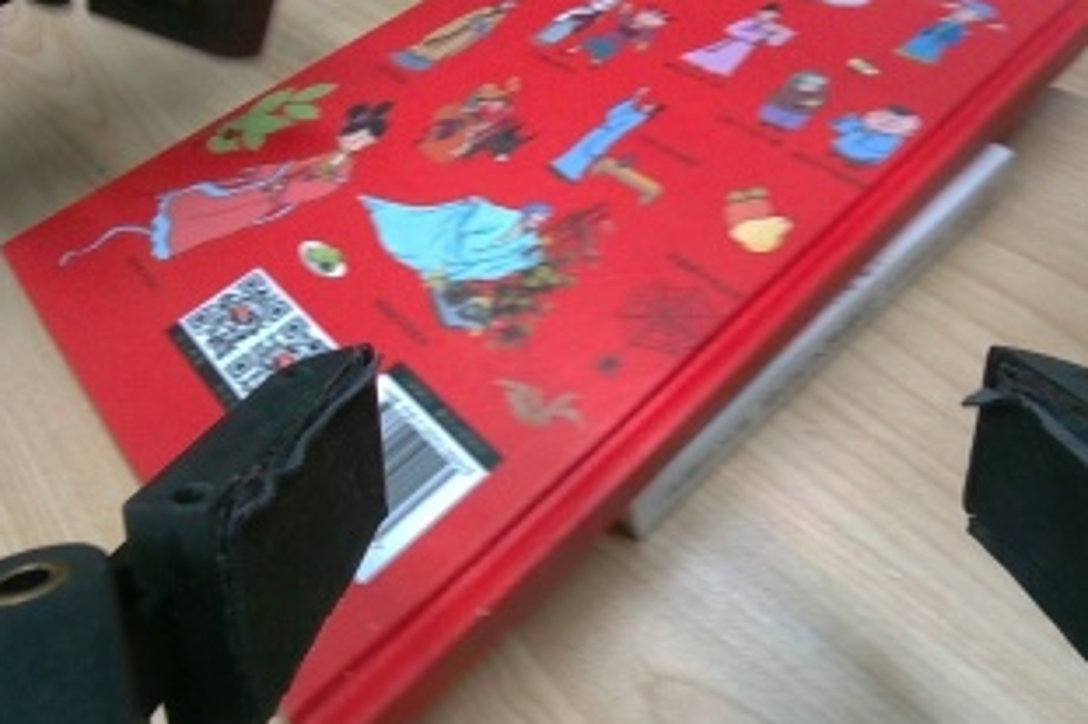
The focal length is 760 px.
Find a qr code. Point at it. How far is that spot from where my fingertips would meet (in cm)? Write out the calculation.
Where the fingertips would meet: pixel (669, 380), depth ≈ 11.2 cm
Qr code: pixel (250, 330), depth ≈ 16.9 cm
Ahead = object depth - fingertip depth = 16.9 - 11.2 = 5.7 cm
Right of the fingertips ≈ -8.9 cm
Down from the fingertips ≈ -0.8 cm
Total distance = √(ahead² + right² + down²) = √(5.7² + (-8.9)² + (-0.8)²) = 10.6 cm
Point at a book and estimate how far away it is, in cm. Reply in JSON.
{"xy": [942, 222], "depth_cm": 17.7}
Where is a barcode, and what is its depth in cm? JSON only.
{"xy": [435, 470], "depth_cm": 14.2}
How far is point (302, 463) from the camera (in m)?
0.073
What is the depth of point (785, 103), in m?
0.188
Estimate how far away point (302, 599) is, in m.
0.073
